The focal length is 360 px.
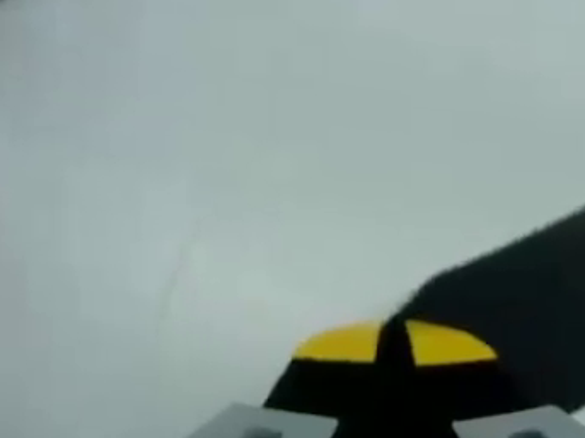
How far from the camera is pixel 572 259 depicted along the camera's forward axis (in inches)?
6.28

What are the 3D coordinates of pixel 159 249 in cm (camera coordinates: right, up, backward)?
(-7.5, -1.8, -19.2)

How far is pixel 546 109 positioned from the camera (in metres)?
0.232

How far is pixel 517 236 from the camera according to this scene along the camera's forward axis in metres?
0.175

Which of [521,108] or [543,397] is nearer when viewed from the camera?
[543,397]

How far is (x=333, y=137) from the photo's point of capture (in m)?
0.227

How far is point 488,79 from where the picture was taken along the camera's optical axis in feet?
0.839

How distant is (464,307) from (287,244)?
94 millimetres

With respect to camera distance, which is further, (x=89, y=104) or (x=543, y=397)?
(x=89, y=104)

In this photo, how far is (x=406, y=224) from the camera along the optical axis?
188 millimetres

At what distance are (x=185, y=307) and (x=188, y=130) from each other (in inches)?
4.94

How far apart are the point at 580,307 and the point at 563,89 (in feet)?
0.731

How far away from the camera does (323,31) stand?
0.307 metres

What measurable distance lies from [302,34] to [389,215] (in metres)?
0.209

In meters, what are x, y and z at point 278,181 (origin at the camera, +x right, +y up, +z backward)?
(-0.008, 0.022, -0.211)

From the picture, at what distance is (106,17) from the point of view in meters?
0.385

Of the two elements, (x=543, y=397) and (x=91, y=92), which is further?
(x=91, y=92)
